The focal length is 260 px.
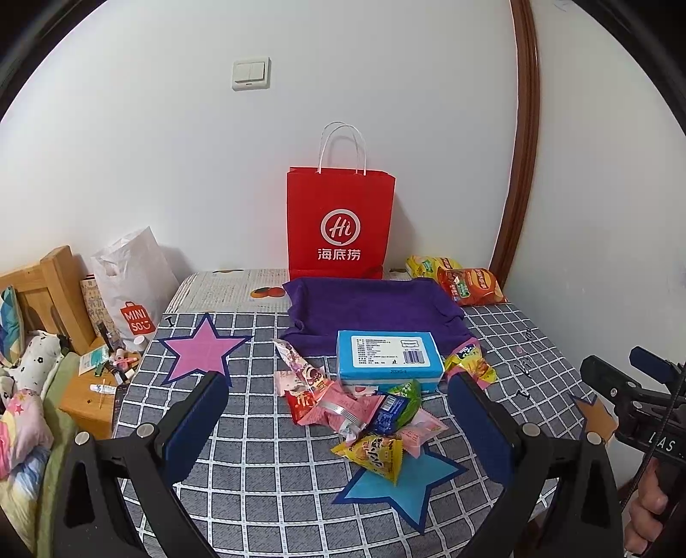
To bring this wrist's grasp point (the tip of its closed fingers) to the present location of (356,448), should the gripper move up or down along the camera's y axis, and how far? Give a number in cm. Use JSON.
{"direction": "down", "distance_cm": 14.2}

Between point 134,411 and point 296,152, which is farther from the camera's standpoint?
point 296,152

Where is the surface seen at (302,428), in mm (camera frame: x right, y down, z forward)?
(-49, 175, 325)

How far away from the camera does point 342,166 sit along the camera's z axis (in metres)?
0.593

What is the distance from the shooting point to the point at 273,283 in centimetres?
64.3

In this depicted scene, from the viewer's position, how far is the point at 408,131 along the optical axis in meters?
0.558

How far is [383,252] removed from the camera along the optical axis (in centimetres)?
60.6

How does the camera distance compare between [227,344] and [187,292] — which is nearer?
[227,344]

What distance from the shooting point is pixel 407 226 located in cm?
71.0

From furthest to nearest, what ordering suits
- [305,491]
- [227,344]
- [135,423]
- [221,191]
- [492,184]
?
[492,184] → [221,191] → [227,344] → [135,423] → [305,491]

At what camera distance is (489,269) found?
84.1 centimetres

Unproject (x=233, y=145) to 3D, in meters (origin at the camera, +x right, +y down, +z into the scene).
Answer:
(-0.248, -0.364, 0.514)

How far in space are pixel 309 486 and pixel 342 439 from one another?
0.263ft

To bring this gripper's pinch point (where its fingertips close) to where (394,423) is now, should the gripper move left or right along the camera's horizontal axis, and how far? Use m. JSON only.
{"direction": "right", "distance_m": 0.073}

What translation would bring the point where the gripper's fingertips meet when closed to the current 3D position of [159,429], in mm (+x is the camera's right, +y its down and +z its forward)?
(-58, 8, -68)

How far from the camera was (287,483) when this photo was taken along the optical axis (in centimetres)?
24.9

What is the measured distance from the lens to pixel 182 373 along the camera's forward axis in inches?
14.75

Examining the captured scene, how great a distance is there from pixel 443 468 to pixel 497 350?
0.296 m

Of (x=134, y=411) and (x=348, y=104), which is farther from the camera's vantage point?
(x=348, y=104)

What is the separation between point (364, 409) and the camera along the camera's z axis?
0.298 m

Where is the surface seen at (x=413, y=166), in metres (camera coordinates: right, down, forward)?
(0.200, -0.350, 0.615)

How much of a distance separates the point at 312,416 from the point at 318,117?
2.001 feet

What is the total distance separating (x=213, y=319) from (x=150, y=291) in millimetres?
217

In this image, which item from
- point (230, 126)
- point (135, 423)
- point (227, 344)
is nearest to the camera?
point (135, 423)

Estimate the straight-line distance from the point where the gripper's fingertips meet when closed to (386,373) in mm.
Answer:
244

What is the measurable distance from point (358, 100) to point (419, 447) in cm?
69.9

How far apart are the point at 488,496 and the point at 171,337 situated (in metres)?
0.591
